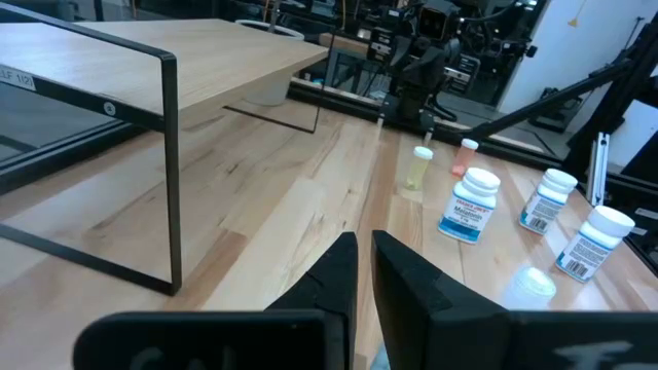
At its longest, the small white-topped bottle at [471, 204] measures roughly 88 millimetres.
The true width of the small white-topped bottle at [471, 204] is 47 millimetres.
